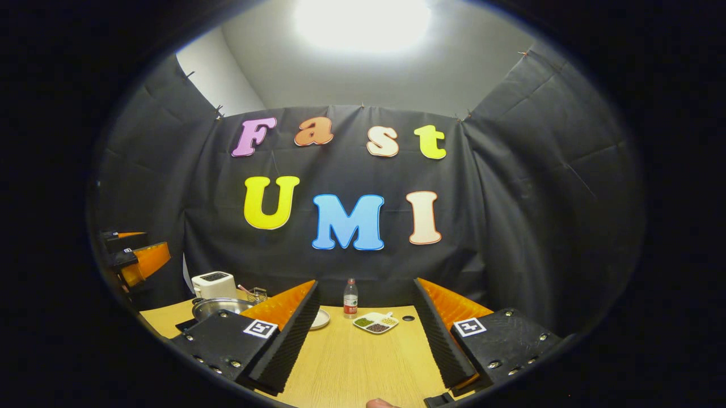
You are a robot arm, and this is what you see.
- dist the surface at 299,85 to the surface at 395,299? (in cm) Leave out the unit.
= 286.8
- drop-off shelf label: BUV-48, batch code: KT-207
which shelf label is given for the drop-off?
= the drop-off shelf label is BUV-48.
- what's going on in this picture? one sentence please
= a gripper with two orange and black jaws is held over a light wooden table with a bottle, dishes, a pot and a white appliance on it, in front of a black cloth decorated with colorful letters.
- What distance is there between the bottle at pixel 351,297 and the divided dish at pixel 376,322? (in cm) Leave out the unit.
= 16.7
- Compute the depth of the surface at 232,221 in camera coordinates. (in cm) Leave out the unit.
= 83.5
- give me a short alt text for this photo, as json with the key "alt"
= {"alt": "fisheye view of a gripper over a wooden table with kitchen items, in front of a black cloth with colorful letters on it"}
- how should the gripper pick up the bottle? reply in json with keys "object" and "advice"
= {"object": "bottle", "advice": "keep it upright, close the jaws gently around the middle of its body, and lift it straight up without squeezing too hard"}
